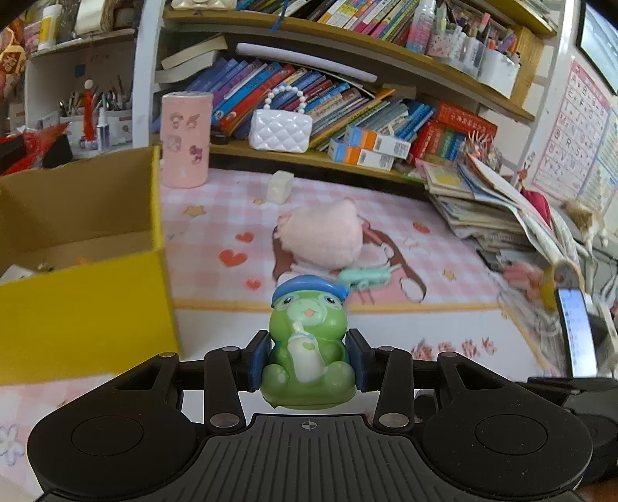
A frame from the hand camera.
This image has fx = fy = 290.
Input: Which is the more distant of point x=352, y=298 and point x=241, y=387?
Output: Looks like point x=352, y=298.
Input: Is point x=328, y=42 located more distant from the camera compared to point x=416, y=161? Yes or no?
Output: no
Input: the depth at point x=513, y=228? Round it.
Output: Around 48 cm.
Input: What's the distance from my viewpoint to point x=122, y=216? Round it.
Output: The camera is 30 cm from point x=122, y=216.
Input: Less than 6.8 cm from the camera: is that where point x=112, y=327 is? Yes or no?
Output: no
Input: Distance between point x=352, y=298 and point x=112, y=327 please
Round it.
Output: Just about 25 cm.
